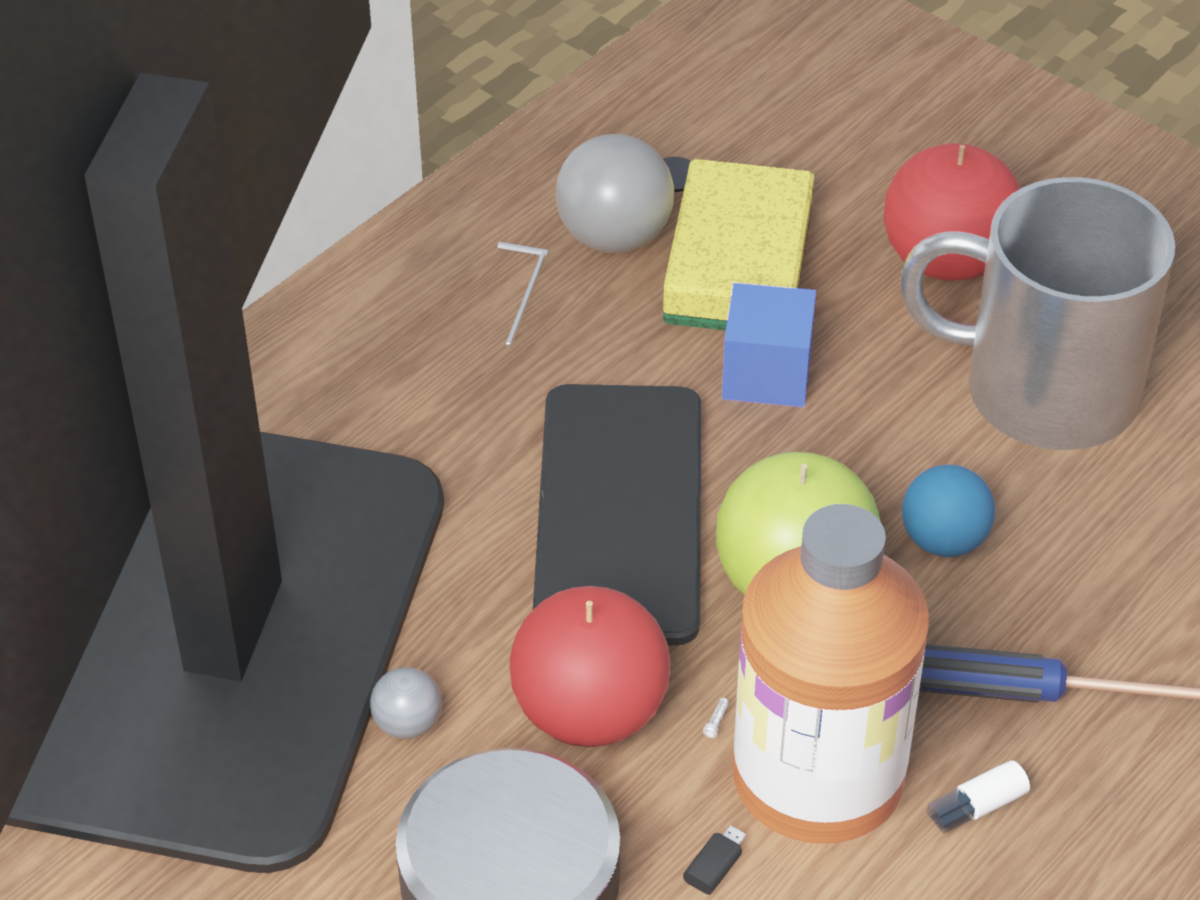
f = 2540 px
How wide is the block at (768, 344), so I know how far to open the claw? Report lengths in meters.
0.038 m

Does the ball at (948, 510) measure wider than 0.07 m across? Return a boolean.
false

Along the viewing direction, how far away is the block at (768, 344)? Report lengths in meters.
1.135 m

